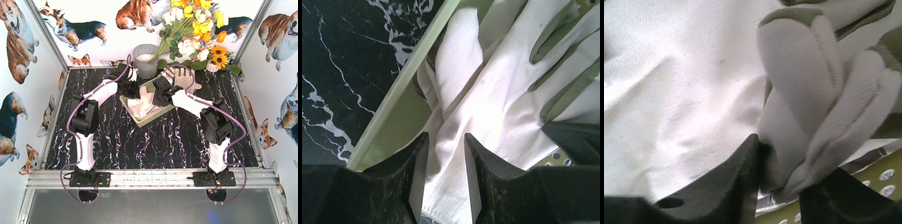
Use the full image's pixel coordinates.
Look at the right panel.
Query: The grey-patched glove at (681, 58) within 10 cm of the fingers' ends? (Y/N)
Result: Y
